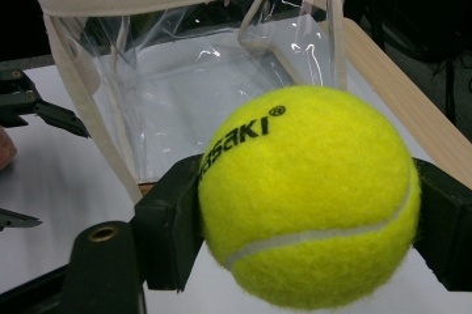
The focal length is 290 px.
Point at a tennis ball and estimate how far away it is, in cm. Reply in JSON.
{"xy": [310, 191], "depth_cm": 6.2}
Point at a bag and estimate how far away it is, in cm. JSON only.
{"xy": [164, 62], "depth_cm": 41.2}
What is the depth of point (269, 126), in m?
0.07
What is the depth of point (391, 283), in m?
0.29
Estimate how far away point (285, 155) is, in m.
0.07
